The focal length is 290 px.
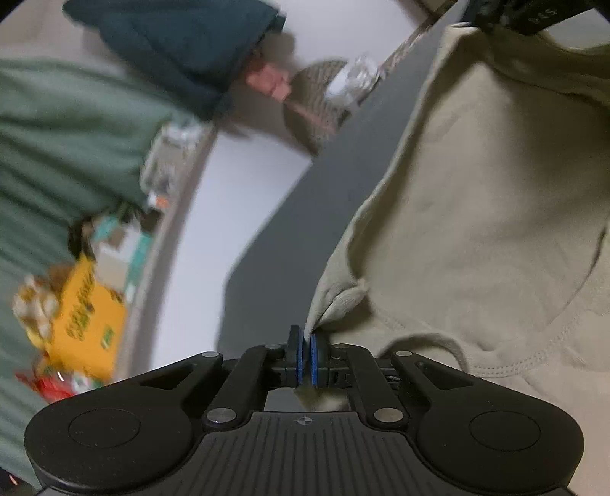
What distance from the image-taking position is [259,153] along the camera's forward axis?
3.740ft

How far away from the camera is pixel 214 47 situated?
2.551 feet

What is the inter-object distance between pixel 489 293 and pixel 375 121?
0.209 metres

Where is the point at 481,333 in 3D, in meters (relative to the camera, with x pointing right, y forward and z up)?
(0.086, 0.113, -0.031)

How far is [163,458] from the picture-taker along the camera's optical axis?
0.043m

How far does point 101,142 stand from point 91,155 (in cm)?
6.9

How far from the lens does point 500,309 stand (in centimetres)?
11.1

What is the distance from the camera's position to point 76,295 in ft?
2.165

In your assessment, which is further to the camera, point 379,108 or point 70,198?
point 70,198

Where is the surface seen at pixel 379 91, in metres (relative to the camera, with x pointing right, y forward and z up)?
(0.089, 0.267, 0.200)

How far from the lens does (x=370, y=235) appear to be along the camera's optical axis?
7.03 inches

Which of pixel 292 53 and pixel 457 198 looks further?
pixel 292 53

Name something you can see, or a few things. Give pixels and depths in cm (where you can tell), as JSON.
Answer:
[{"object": "white table", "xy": [229, 198], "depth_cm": 76.9}, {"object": "yellow box", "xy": [88, 317], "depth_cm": 66.2}, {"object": "dark teal cloth", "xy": [183, 46], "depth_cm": 74.1}, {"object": "grey mat", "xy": [305, 214]}, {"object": "beige sweatshirt", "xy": [484, 214], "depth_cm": 12.9}]

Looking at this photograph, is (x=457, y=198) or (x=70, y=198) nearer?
(x=457, y=198)

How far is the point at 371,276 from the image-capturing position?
0.588 ft

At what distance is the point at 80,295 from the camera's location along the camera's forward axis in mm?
671

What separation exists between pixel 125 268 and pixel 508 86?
0.925 meters

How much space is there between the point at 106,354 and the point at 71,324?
0.140 meters
